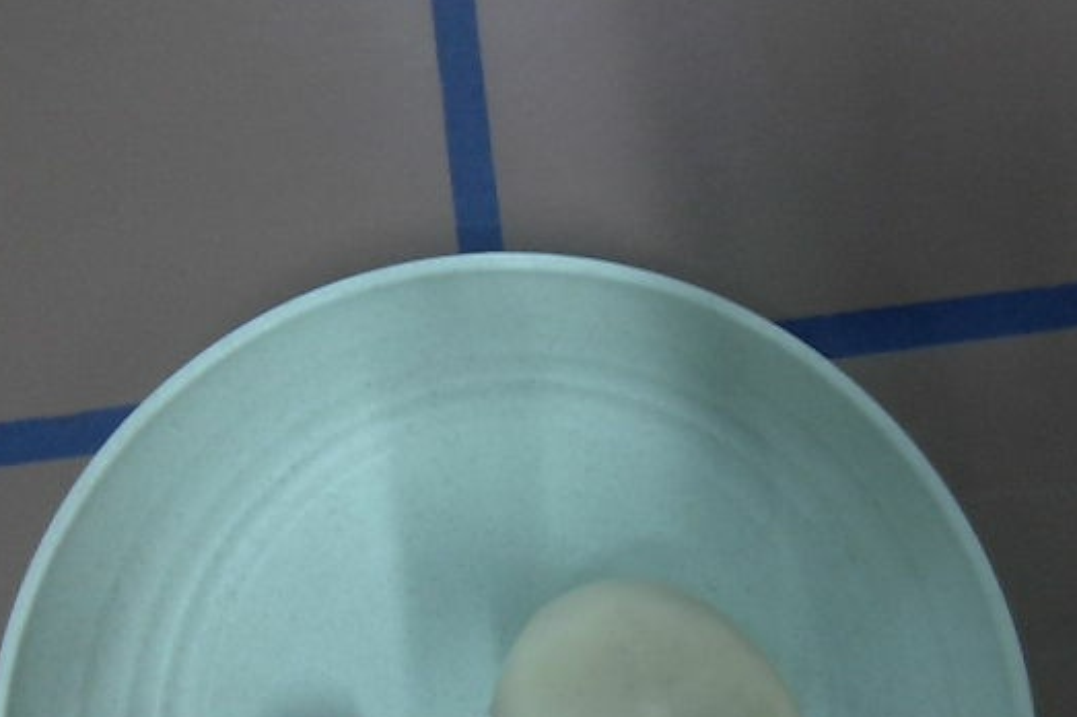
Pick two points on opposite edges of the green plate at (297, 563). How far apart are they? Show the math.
Actual span ≈ 18.5 cm
Opposite edges: (19, 598), (1001, 598)
Span in the image = 1001 − 19 = 982 px
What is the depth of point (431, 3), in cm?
21.3
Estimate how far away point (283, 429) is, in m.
0.20
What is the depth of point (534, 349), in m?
0.20
